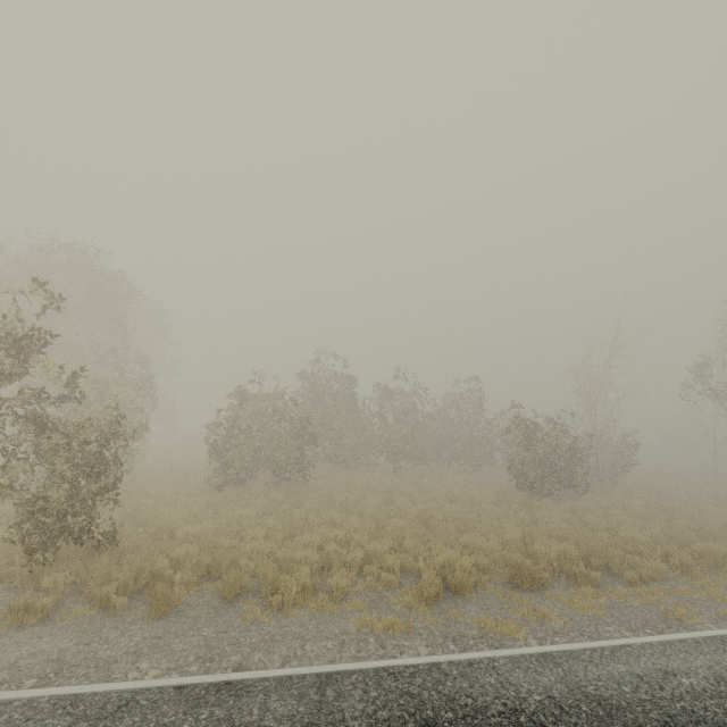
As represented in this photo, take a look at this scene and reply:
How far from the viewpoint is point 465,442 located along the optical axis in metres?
25.5

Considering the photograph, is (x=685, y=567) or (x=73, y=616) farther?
(x=685, y=567)

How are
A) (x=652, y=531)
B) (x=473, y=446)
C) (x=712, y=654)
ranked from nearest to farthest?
1. (x=712, y=654)
2. (x=652, y=531)
3. (x=473, y=446)

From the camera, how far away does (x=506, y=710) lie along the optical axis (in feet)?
14.6

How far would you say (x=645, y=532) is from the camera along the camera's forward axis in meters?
12.8

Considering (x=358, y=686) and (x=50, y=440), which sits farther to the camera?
(x=50, y=440)

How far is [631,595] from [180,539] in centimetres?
1105

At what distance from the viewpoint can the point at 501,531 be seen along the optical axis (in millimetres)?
12391

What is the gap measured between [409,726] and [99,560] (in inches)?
293

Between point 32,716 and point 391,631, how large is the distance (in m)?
4.78

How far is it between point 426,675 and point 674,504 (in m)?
19.4

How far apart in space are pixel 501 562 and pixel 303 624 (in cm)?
597

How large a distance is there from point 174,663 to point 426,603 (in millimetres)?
4599

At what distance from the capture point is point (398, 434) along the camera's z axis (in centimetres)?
2386

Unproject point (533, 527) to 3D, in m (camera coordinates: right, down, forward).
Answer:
(5.62, 5.44, 12.04)

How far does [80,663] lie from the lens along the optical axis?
16.9 ft

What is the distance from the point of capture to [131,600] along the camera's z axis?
22.7ft

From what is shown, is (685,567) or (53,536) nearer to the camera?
(53,536)

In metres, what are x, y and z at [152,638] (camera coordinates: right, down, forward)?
(-3.36, 4.40, 5.80)

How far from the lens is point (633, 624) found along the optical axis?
705cm

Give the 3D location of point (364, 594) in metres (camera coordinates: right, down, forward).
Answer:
(0.01, 4.87, 7.66)

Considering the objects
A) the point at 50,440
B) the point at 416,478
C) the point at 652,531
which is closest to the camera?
the point at 50,440

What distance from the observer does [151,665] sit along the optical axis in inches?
205
